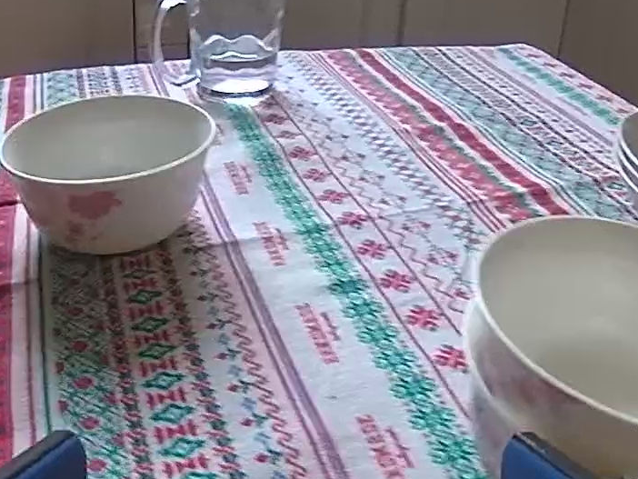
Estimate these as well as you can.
For the bowl at pixel (118, 204), the width is 8.6 cm.
The distance from the camera to the bowl at pixel (118, 204) is 28.9 cm.
